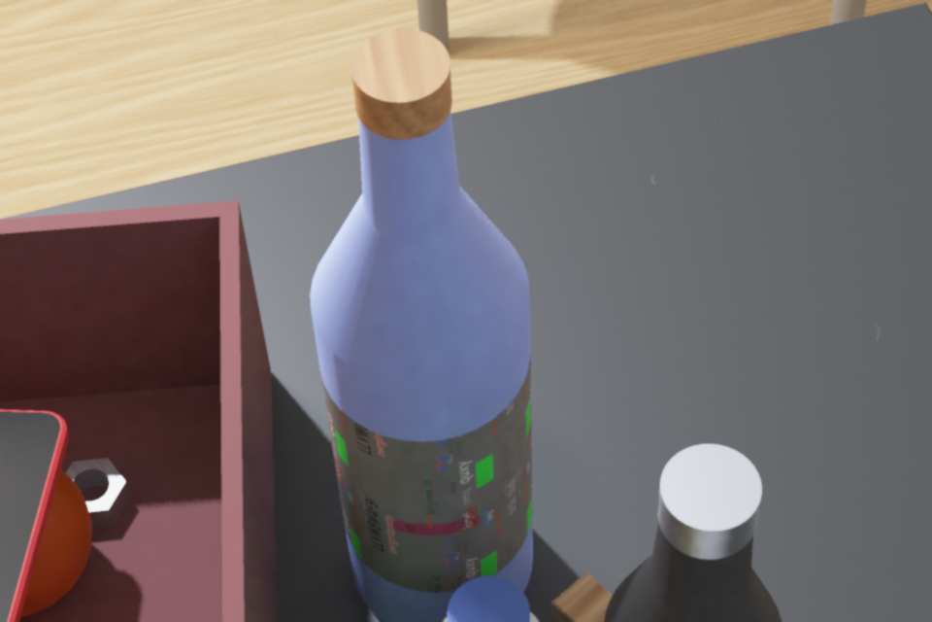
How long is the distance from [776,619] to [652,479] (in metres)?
0.208

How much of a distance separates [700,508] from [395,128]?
145 mm

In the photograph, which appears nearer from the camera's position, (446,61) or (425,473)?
(446,61)

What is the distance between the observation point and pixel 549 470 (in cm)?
89.0

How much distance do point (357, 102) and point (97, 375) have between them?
0.319 metres

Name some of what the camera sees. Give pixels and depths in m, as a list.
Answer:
- nut (105, 477): 0.880 m

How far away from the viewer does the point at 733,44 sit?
1969 millimetres

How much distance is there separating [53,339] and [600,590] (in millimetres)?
255

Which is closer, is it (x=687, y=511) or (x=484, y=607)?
(x=687, y=511)

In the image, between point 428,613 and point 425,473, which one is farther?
point 428,613

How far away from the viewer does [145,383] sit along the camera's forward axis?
0.912 meters

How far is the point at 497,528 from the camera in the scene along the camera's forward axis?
78.9cm

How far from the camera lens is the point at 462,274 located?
0.679 meters

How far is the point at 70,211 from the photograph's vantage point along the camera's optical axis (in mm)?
983

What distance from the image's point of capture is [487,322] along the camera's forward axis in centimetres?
69.2

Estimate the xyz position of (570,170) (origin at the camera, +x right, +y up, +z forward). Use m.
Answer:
(0.050, 0.067, 0.988)

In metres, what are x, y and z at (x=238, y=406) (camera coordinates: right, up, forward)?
(-0.085, -0.036, 0.769)

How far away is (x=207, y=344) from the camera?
0.892m
